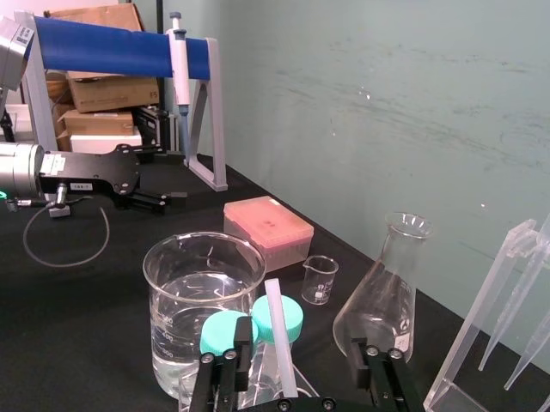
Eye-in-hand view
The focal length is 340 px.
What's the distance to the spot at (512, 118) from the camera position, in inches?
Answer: 22.3 in.
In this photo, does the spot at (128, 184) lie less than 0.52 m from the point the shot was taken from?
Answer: Yes.
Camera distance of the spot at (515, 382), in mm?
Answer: 344 mm.
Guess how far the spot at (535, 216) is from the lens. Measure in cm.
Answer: 56.7 cm.
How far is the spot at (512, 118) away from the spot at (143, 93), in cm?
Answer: 164.8 cm.
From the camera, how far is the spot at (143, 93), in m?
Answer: 1.722 m.
